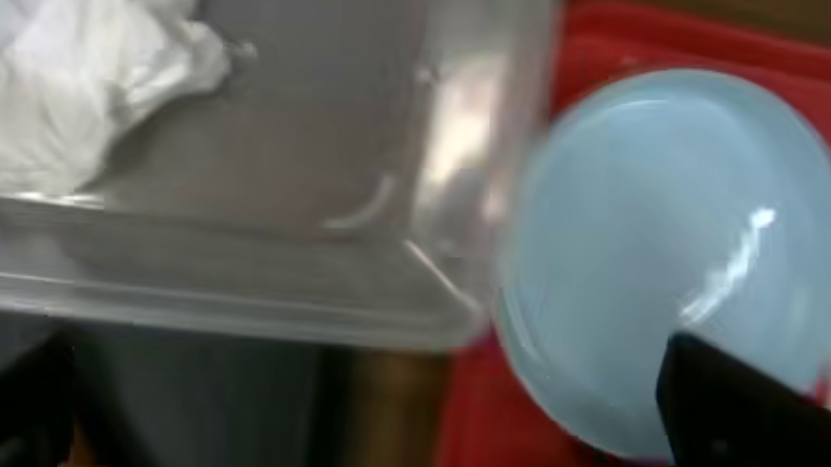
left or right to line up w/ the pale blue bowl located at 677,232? right
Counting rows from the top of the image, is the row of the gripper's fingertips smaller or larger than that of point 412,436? smaller
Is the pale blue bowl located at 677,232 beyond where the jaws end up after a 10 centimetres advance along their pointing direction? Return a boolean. true
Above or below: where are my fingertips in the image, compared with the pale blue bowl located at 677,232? below
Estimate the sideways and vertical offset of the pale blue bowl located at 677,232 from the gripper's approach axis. 15.0 centimetres to the right; 9.4 centimetres down
